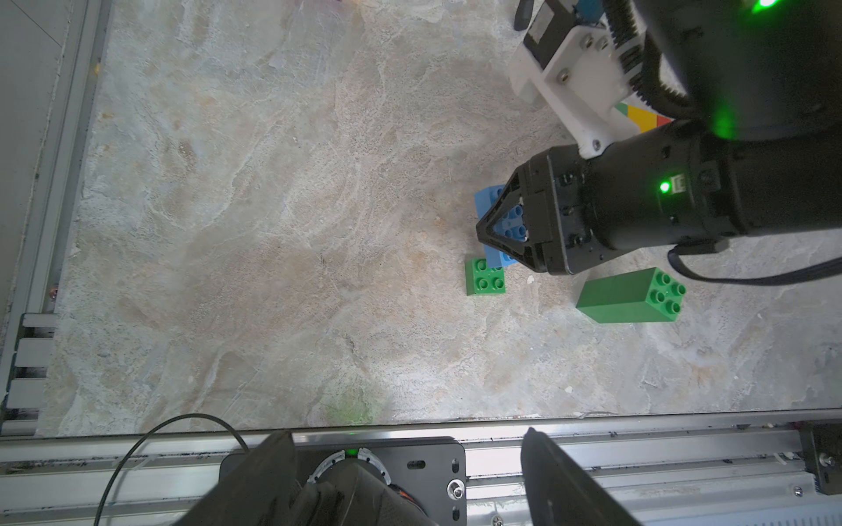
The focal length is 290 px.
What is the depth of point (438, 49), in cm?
31.7
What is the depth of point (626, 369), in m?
0.306
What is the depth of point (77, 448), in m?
0.213
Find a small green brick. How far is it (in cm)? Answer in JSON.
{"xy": [483, 280], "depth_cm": 27.1}
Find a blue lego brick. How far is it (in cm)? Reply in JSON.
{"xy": [510, 227], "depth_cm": 24.9}
